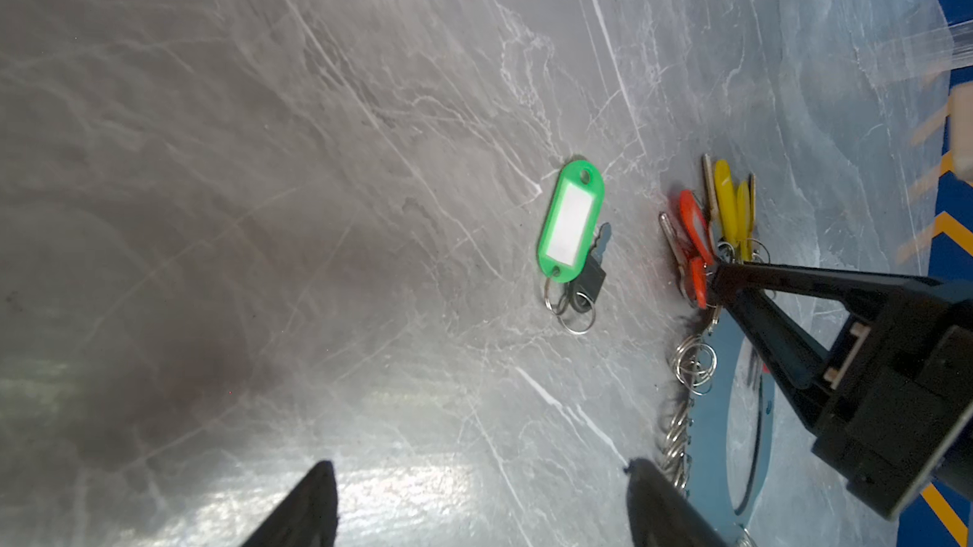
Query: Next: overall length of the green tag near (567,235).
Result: 49 millimetres
